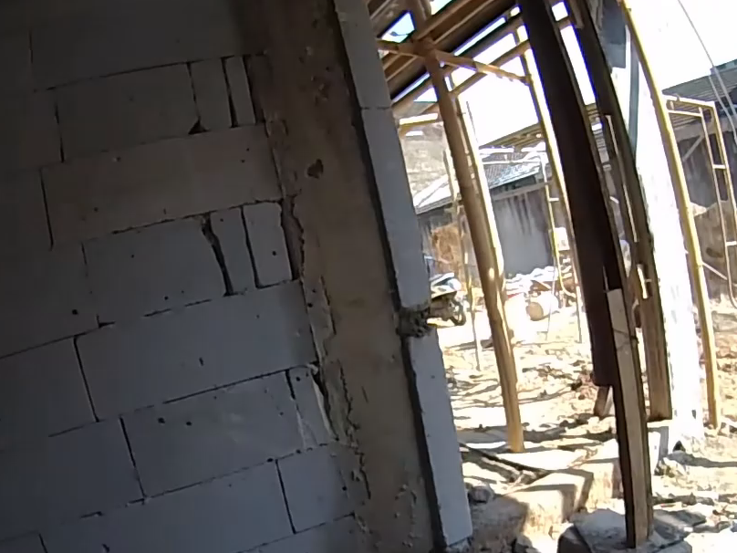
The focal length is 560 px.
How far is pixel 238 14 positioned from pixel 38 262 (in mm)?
789

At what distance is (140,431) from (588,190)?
3.619 ft

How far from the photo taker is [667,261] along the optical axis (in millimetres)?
1973

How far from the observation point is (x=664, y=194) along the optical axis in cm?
205.4

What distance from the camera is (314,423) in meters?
1.315

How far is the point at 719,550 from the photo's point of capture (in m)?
1.273

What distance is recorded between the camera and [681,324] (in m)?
1.996

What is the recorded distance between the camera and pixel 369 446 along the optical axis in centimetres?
136.0

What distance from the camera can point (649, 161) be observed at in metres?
2.059

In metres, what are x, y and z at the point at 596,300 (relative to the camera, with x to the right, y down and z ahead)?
(0.484, 0.035, 1.126)

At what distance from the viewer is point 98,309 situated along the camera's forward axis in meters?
1.132

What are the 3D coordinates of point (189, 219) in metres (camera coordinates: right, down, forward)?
(-0.404, -0.141, 1.240)

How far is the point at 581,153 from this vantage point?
3.695 ft

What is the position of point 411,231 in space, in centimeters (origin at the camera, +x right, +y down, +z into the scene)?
(10.7, -11.6, 142.1)

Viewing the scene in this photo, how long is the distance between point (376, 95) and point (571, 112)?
52.5 centimetres
